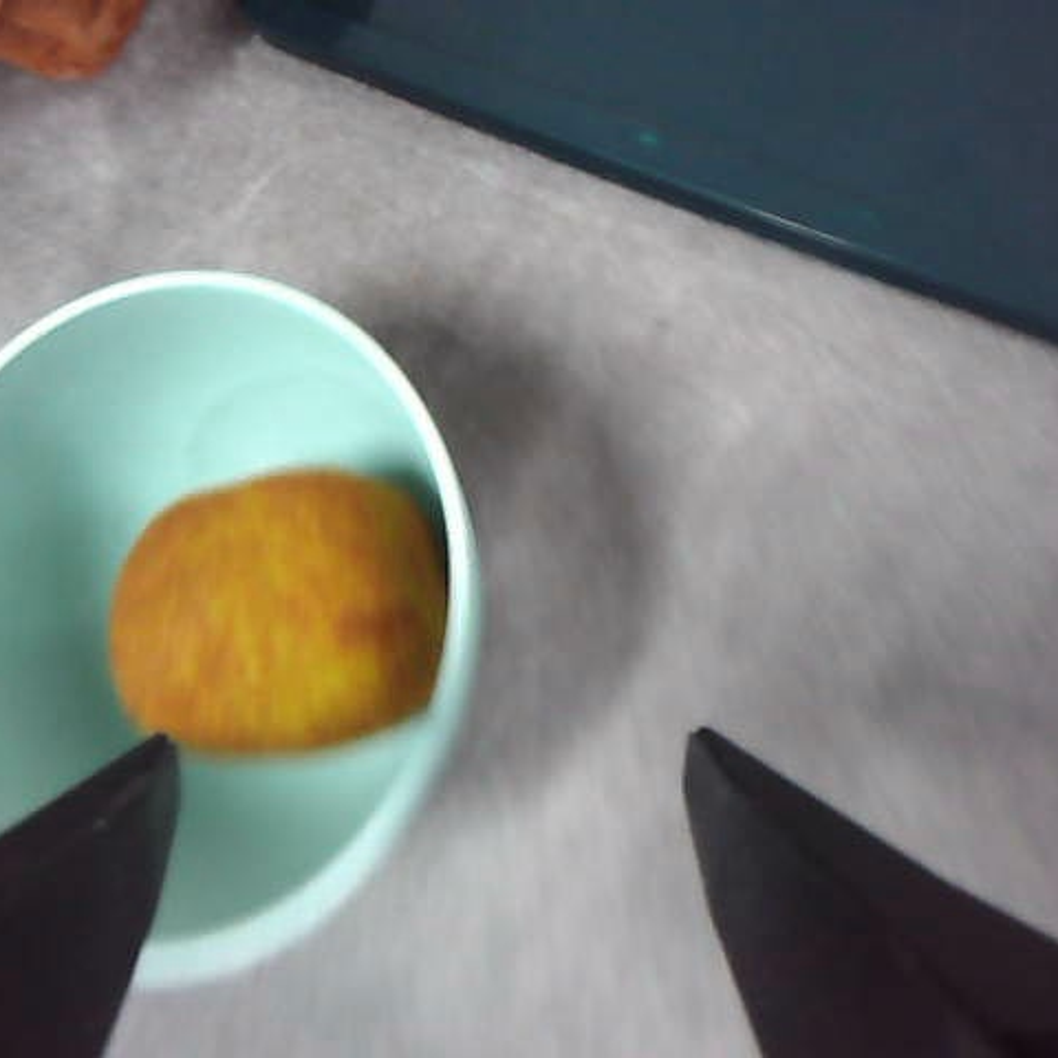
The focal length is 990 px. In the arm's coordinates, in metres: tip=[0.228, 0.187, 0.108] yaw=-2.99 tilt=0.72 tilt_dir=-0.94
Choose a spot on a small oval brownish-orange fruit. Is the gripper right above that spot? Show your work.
Small oval brownish-orange fruit: at (281, 596)
Spot straight below the gripper: (582, 774)
Error right in the image ≈ -0.043 m
Error up in the image ≈ 0.030 m
Image right, in the arm's axes = (cos(yaw), sin(yaw)) = (cos(-2.99), sin(-2.99)) = (-0.989, -0.151)
Image up, in the arm's axes = (-sin(yaw), cos(yaw)) = (0.151, -0.989)
Move = error right × image right + error up × image up = -0.043 × (-0.989, -0.151) + 0.030 × (0.151, -0.989) = (0.047, -0.023) m
New position = tip + move = (0.228, 0.187) + (0.047, -0.023) = (0.275, 0.164) m
Length of the move = √(0.047² + (-0.023)²) = 0.052 m
Lined up (within 0.02 m)? 0.052 ≥ 0.02, so no
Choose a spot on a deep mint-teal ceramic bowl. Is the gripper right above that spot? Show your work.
Deep mint-teal ceramic bowl: at (177, 384)
Spot straight below the gripper: (582, 774)
Error right in the image ≈ -0.077 m
Error up in the image ≈ 0.080 m
Image right, in the arm's axes = (cos(yaw), sin(yaw)) = (cos(-2.99), sin(-2.99)) = (-0.989, -0.151)
Image up, in the arm's axes = (-sin(yaw), cos(yaw)) = (0.151, -0.989)
Move = error right × image right + error up × image up = -0.077 × (-0.989, -0.151) + 0.080 × (0.151, -0.989) = (0.088, -0.067) m
New position = tip + move = (0.228, 0.187) + (0.088, -0.067) = (0.316, 0.120) m
Length of the move = √(0.088² + (-0.067)²) = 0.111 m
Lined up (within 0.02 m)? 0.111 ≥ 0.02, so no
